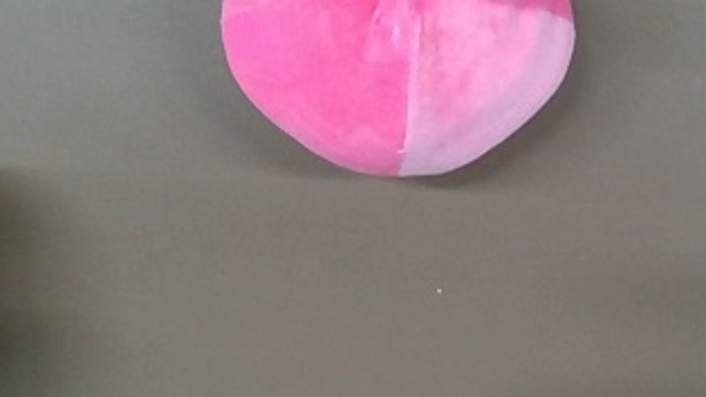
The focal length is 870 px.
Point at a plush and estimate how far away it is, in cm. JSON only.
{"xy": [400, 25], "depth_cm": 39.2}
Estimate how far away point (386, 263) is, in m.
0.567
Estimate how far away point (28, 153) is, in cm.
55.6
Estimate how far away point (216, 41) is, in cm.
53.8
